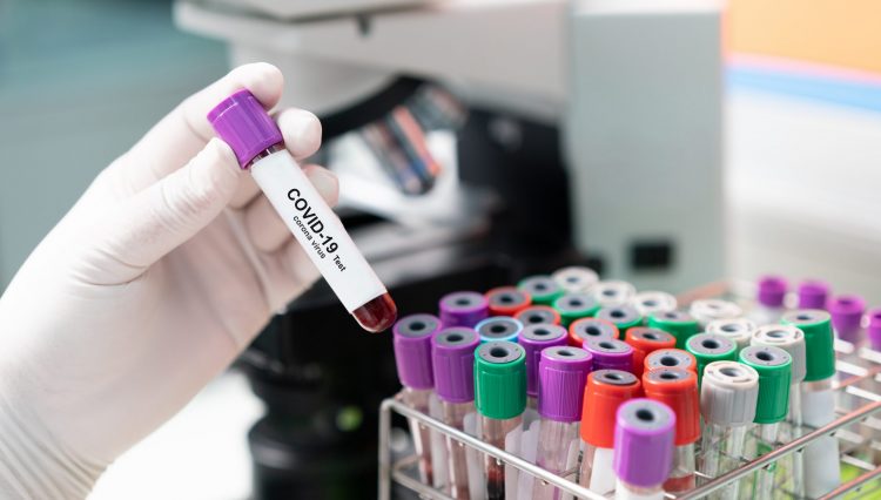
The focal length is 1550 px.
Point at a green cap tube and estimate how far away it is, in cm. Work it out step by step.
Position in the image: (769, 380)
Edge pixels: (765, 346), (775, 421)
Size in pixels = sqrt((775 - 765)^2 + (421 - 346)^2) = 76 px
Physical size ≈ 2.2 cm
Depth = focal length * physical size / size in pixels = 1550 * 2.2 / 76 = 44.9 cm
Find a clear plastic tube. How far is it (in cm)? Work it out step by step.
Position in the image: (421, 431)
Edge pixels: (415, 389), (428, 484)
Size in pixels = sqrt((428 - 415)^2 + (484 - 389)^2) = 96 px
Physical size ≈ 3.1 cm
Depth = focal length * physical size / size in pixels = 1550 * 3.1 / 96 = 50.1 cm
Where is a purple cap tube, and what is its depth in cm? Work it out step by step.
Position in the image: (644, 443)
Edge pixels: (640, 487), (646, 399)
Size in pixels = sqrt((646 - 640)^2 + (487 - 399)^2) = 88 px
Physical size ≈ 2.4 cm
Depth = focal length * physical size / size in pixels = 1550 * 2.4 / 88 = 42.3 cm
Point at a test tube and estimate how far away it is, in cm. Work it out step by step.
Position in the image: (302, 208)
Edge pixels: (224, 100), (387, 328)
Size in pixels = sqrt((387 - 224)^2 + (328 - 100)^2) = 280 px
Physical size ≈ 8.5 cm
Depth = focal length * physical size / size in pixels = 1550 * 8.5 / 280 = 47.1 cm
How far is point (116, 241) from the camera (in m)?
0.491
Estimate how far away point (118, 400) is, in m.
0.525
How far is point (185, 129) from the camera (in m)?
0.530
